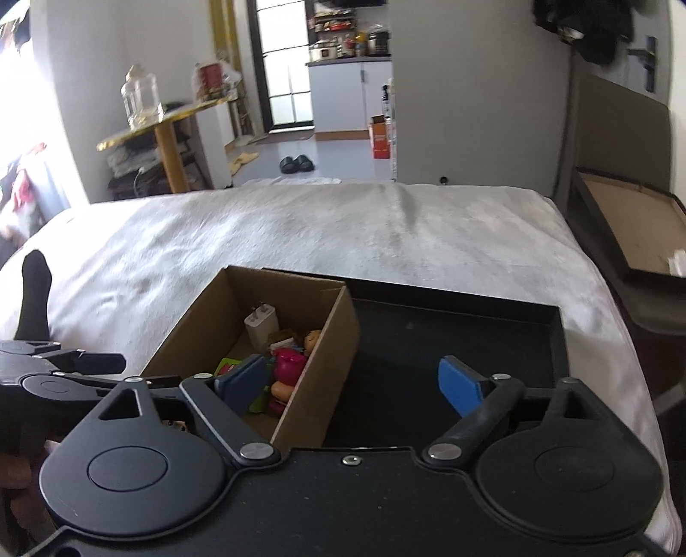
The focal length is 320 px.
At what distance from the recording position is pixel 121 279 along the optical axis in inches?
20.79

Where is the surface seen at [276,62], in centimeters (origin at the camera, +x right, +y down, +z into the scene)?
(-74.7, -220.6, 261.4)

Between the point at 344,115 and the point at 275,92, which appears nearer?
the point at 344,115

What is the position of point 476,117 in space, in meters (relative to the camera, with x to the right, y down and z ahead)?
(0.613, -0.796, 1.317)

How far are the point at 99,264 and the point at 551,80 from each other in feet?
6.223

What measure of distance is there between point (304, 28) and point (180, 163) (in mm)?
2394

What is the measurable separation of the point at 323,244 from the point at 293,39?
302.6 centimetres

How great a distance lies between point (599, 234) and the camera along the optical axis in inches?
19.74

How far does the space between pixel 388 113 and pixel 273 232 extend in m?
1.388

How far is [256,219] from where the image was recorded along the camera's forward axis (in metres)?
0.660

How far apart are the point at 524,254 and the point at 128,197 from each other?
1690 mm

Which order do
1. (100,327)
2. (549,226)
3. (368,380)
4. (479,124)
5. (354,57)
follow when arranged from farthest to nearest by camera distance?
(354,57) > (479,124) > (549,226) > (100,327) > (368,380)

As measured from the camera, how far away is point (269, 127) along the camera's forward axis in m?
3.076

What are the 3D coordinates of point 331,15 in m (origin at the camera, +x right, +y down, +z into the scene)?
(-0.179, -2.440, 2.170)

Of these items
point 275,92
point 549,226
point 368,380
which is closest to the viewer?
point 368,380

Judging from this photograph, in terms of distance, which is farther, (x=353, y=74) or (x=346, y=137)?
(x=346, y=137)

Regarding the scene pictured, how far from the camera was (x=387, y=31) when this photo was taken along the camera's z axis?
84.78 inches

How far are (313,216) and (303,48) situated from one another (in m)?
2.863

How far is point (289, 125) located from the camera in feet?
10.050

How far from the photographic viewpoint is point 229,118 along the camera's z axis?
2.681 metres

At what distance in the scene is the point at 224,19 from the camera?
2.186m

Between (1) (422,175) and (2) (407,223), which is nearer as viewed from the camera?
(2) (407,223)

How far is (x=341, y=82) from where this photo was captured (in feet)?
7.540
